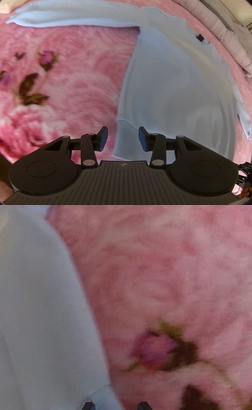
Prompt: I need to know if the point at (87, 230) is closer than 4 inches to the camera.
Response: no

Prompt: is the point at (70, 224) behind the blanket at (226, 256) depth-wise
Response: yes

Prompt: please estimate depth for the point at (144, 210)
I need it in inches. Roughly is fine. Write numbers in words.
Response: seven inches

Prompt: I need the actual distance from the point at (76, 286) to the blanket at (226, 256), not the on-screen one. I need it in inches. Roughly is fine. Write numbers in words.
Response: five inches

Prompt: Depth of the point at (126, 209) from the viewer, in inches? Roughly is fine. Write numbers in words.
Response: eight inches

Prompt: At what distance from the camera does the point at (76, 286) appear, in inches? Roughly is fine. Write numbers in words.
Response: eight inches

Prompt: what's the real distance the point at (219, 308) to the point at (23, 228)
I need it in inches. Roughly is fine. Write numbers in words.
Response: nine inches

